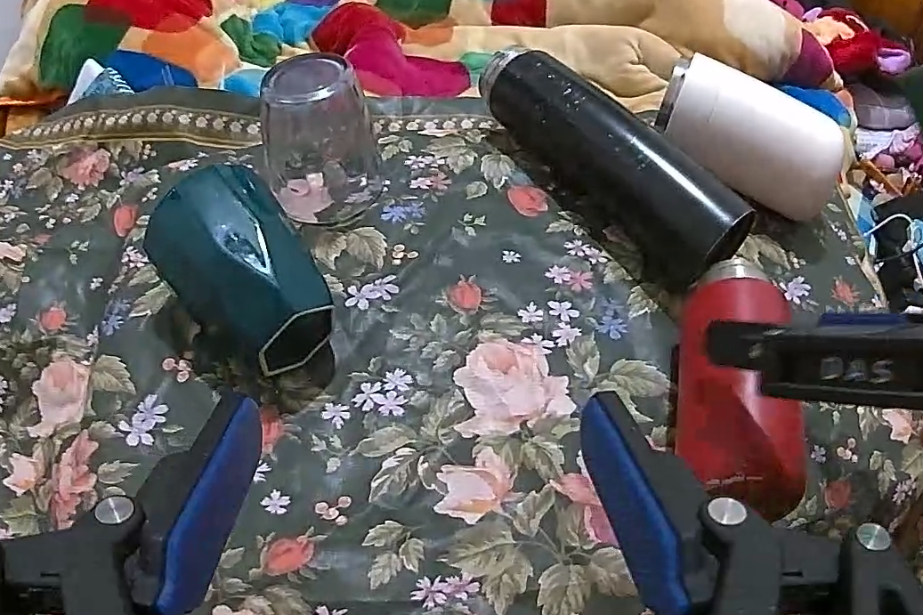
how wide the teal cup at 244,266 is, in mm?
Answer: 62
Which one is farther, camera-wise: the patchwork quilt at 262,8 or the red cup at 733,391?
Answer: patchwork quilt
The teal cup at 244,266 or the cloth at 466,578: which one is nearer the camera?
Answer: cloth
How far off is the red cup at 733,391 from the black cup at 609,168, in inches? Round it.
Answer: 6
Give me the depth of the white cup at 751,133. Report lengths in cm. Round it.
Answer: 31
